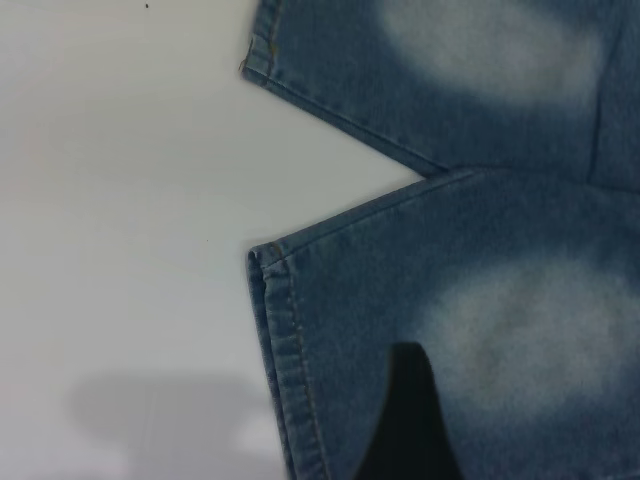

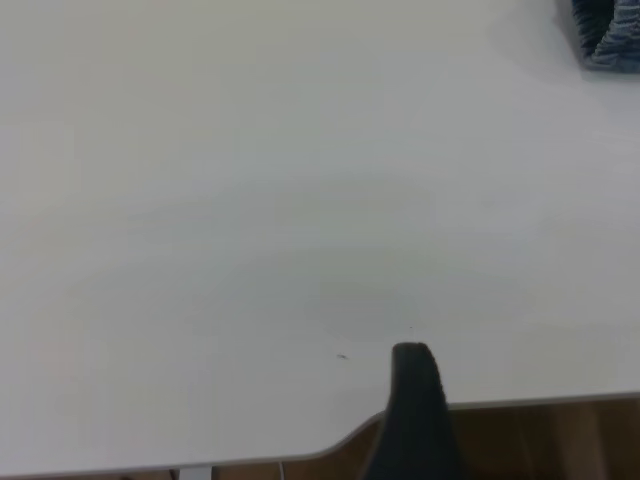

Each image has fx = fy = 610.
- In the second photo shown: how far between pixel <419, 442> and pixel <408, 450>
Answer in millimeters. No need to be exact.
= 3
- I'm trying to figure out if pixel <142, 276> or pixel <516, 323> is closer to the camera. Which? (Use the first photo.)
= pixel <142, 276>
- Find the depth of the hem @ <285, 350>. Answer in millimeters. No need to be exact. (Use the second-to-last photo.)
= 303
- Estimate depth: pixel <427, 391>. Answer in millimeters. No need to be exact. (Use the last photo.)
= 104
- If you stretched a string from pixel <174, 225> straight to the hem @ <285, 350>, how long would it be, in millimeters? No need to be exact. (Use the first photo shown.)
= 82
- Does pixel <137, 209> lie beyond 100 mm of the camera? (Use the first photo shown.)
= yes
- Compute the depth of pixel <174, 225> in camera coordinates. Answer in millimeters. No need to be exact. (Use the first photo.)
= 298
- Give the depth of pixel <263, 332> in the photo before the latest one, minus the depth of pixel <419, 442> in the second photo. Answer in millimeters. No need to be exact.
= 213
